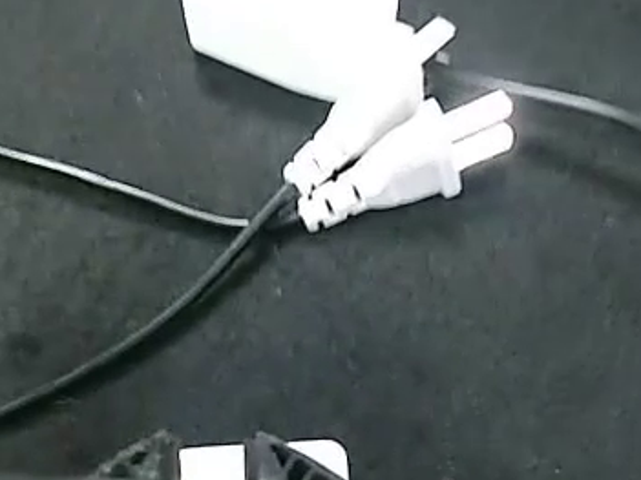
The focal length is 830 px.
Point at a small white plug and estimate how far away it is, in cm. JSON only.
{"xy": [420, 159], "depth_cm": 18.9}
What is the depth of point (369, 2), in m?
0.201
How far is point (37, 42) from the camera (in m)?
0.228
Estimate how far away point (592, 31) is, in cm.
21.6
